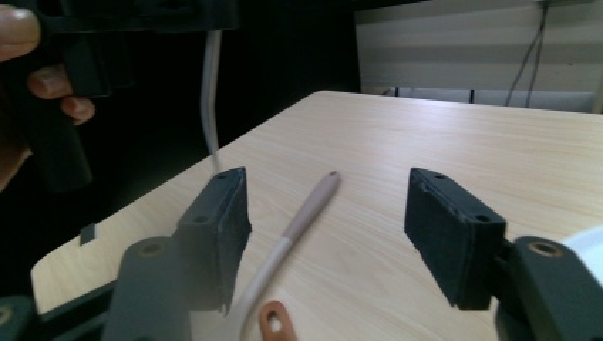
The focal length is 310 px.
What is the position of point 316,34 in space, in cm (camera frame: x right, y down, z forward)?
(7.1, -60.1, 137.5)

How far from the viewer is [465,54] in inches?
52.58

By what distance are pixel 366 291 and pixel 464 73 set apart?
1412mm

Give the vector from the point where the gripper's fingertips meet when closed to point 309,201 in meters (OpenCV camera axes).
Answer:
(0.001, 0.030, 0.242)

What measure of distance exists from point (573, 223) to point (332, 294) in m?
0.217

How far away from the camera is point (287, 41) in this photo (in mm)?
1485

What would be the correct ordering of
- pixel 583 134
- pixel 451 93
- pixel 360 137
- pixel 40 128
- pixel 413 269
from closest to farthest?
pixel 40 128 → pixel 413 269 → pixel 583 134 → pixel 360 137 → pixel 451 93

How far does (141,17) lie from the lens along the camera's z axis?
0.465 ft

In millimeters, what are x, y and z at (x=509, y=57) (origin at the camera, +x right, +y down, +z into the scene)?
(838, -449, 1228)

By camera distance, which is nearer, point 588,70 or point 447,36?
point 588,70

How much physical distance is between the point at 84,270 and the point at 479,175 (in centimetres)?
48.6

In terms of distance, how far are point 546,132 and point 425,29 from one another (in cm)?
120.5

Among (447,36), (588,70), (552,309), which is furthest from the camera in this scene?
(447,36)

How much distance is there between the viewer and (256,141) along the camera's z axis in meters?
0.568

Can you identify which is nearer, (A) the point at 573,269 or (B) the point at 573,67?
(A) the point at 573,269

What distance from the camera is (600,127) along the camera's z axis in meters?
0.360

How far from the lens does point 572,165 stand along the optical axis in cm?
32.0

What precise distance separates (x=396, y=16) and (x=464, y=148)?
129.3 centimetres

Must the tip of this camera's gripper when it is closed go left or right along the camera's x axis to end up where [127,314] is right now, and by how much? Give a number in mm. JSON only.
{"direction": "left", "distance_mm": 37}

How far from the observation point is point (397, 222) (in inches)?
12.42

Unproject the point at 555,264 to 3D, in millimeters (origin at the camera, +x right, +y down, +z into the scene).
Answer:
(51, 19, 62)

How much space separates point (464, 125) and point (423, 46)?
1.181 metres

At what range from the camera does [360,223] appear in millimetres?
327

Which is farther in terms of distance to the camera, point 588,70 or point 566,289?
point 588,70

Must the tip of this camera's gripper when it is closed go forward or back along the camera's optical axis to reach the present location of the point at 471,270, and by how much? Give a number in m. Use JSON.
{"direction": "back", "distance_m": 0.039}

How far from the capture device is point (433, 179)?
9.4 cm

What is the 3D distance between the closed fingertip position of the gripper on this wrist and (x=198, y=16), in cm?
10.4
